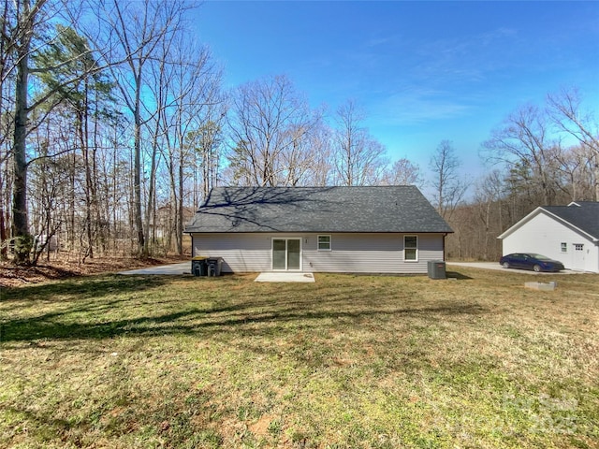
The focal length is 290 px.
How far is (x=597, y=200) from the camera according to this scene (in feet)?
87.1

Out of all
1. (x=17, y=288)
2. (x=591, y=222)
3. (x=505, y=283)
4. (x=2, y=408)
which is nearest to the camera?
(x=2, y=408)

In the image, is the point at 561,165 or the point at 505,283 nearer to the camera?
the point at 505,283

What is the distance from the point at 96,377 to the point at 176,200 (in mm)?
20709

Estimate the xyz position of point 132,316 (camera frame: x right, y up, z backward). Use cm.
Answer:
(-363, -200, -623)

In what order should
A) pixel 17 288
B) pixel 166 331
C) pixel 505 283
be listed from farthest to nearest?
pixel 505 283, pixel 17 288, pixel 166 331

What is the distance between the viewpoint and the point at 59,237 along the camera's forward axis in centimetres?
1438

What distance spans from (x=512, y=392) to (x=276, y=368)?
293 centimetres

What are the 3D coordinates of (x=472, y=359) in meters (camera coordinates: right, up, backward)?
(2.62, -2.05, -4.35)

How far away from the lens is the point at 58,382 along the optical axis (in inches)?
138

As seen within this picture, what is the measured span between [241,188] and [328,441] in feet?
52.3

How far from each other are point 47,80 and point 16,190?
533 centimetres

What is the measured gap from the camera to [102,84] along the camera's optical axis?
15.8 metres

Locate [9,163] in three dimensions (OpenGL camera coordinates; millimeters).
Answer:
(-12302, 2603, -12188)

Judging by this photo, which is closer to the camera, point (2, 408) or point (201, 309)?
point (2, 408)

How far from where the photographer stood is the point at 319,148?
88.6ft

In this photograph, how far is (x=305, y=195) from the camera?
54.6 feet

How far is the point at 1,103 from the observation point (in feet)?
29.0

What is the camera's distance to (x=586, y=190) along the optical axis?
2853 cm

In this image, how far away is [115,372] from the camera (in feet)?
12.3

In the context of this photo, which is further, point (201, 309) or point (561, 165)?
point (561, 165)

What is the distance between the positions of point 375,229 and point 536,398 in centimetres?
1039

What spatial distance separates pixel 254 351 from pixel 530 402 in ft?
11.7
